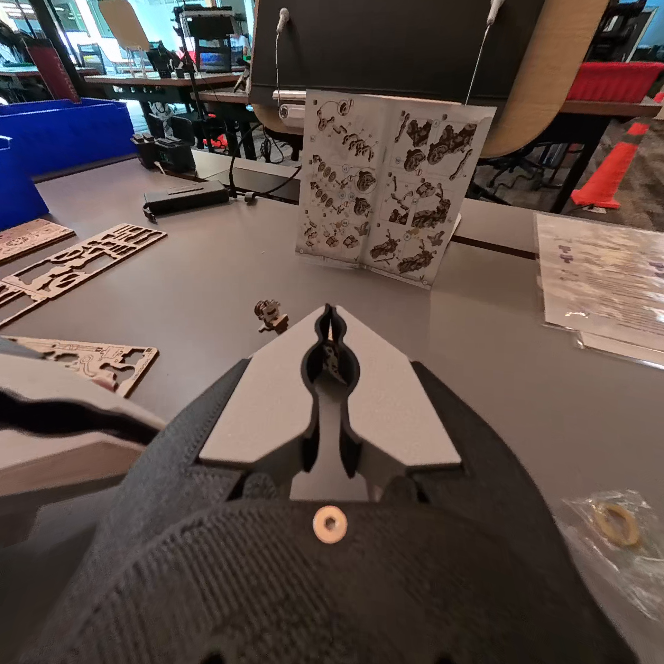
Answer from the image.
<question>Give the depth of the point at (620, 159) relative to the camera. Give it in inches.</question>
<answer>The point at (620, 159) sits about 81.7 inches away.</answer>
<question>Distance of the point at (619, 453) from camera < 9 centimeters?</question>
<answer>no</answer>
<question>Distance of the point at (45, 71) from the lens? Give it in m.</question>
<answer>0.734 meters or so.</answer>
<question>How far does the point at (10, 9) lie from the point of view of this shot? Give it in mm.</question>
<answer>About 3725 millimeters from the camera.</answer>
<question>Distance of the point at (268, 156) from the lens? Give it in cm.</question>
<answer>Around 187.1 centimeters.</answer>
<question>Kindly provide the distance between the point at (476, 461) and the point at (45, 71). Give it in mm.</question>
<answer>It comes to 1258 millimeters.</answer>
